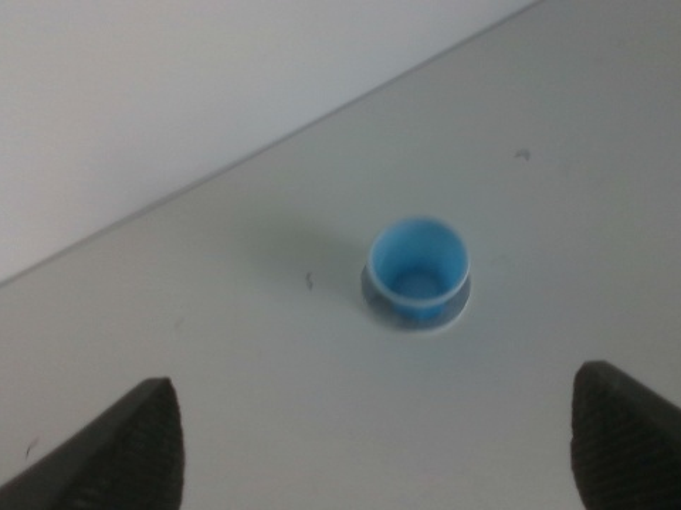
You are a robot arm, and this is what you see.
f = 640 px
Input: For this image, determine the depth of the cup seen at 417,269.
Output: 53.1 cm.
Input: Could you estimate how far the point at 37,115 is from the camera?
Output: 47.4 cm.
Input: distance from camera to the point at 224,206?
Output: 59.3 cm.
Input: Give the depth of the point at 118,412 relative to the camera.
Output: 10.3 cm.
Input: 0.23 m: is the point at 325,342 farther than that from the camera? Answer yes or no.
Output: Yes.
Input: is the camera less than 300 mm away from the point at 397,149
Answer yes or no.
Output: No.
